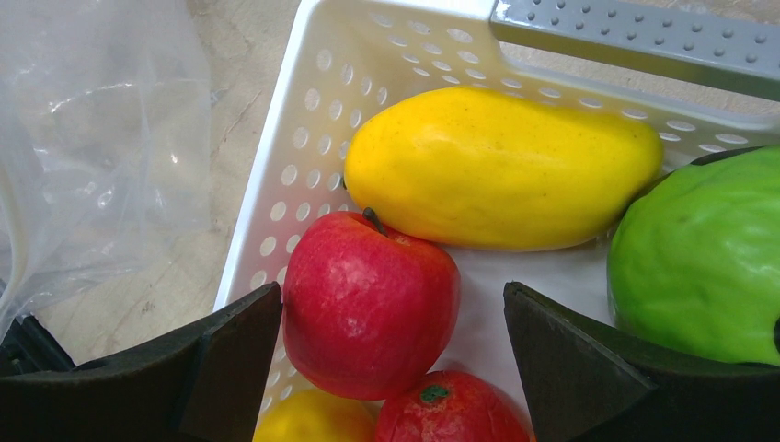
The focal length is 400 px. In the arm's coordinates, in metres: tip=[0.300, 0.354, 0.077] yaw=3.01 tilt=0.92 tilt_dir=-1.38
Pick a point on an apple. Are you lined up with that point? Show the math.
Apple: pixel (368, 304)
Going straight down, the gripper lands at: (392, 297)
Error right in the image ≈ -0.002 m
Error up in the image ≈ 0.000 m
Image right, in the arm's axes = (cos(yaw), sin(yaw)) = (cos(3.01), sin(3.01)) = (-0.991, 0.131)
Image up, in the arm's axes = (-sin(yaw), cos(yaw)) = (-0.131, -0.991)
Move = error right × image right + error up × image up = -0.002 × (-0.991, 0.131) + 0.000 × (-0.131, -0.991) = (0.002, 0.000) m
Goal = tip + move = (0.300, 0.354) + (0.002, 0.000) = (0.302, 0.354) m
Distance to move = √(0.002² + 0.000²) = 0.002 m
Lined up (within 0.02 m)? 0.002 < 0.02, so yes
